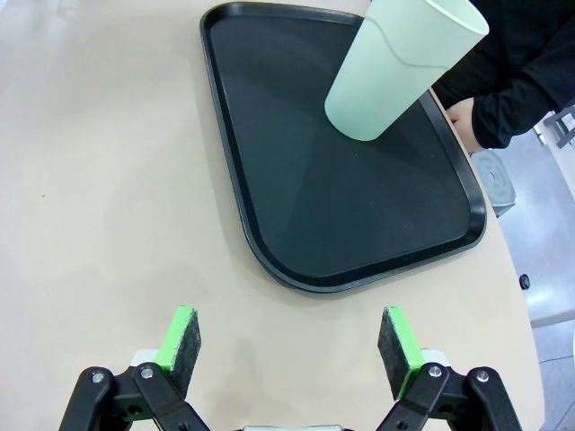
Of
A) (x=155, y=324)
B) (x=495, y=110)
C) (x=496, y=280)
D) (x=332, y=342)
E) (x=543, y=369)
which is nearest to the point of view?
(x=155, y=324)

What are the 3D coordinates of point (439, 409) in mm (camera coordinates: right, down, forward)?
(48, 59, 84)

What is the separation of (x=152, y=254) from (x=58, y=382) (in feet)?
0.398

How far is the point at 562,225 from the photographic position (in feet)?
5.813

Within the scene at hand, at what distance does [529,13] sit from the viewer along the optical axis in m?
0.324

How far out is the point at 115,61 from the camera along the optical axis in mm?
271

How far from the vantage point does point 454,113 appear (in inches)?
19.41

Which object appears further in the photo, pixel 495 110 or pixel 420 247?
pixel 495 110

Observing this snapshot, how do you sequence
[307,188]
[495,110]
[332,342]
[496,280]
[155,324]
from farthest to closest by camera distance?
[495,110] > [496,280] > [307,188] > [332,342] > [155,324]

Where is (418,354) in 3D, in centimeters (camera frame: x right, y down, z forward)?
(4.3, 4.3, 9.5)

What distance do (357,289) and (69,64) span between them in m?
0.360

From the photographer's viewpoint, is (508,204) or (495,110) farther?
(508,204)

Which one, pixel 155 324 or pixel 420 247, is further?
pixel 420 247

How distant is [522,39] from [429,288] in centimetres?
44.2

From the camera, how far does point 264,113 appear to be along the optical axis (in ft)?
0.943

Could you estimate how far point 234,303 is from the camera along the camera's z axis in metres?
0.224

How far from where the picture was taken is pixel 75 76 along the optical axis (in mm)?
253

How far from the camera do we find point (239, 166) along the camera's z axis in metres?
0.259

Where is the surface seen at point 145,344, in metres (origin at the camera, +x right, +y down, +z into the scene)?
(-0.097, 0.083, 0.196)

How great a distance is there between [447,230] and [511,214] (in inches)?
67.43

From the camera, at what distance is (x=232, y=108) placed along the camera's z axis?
280mm

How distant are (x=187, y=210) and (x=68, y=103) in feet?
0.543

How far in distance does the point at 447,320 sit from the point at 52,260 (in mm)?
335
